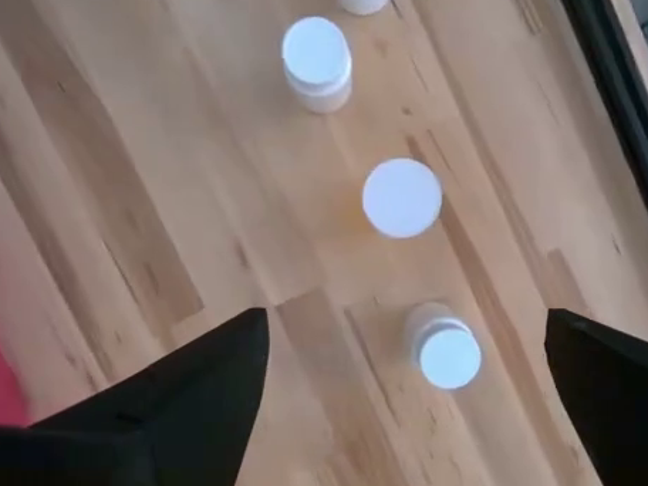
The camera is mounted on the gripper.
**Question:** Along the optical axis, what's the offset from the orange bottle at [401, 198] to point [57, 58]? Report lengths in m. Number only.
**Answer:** 0.076

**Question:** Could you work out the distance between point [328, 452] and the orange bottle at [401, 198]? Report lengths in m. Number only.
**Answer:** 0.201

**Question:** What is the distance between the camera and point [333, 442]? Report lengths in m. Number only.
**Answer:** 0.338

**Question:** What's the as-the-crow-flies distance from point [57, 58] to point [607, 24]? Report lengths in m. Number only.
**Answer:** 0.374

